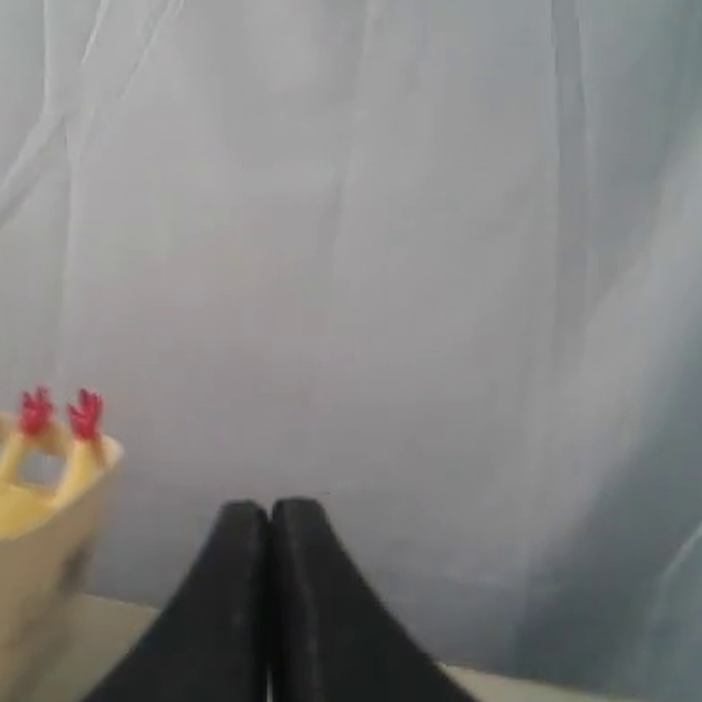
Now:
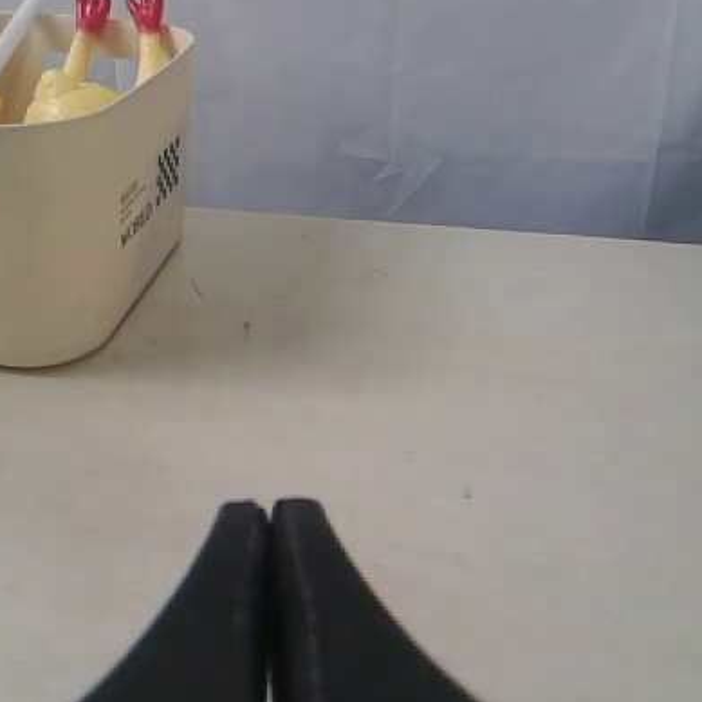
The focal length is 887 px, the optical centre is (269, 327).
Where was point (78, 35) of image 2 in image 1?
[17, 434]
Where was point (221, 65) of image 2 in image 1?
[138, 458]
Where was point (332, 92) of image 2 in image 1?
[237, 493]
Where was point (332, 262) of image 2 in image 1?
hidden
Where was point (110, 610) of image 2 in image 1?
out of view
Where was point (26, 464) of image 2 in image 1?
out of view
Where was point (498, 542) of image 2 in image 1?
out of view
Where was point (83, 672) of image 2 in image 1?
out of view
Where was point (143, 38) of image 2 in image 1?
[76, 444]
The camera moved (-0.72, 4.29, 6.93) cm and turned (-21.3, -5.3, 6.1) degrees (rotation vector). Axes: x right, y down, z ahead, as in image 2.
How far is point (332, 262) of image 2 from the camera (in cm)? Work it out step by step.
Match in image 1: hidden, so can't triangulate
Estimated depth ≈ 62.5 cm
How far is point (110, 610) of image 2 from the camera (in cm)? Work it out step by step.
Match in image 1: out of view, so can't triangulate
Estimated depth ≈ 35.0 cm
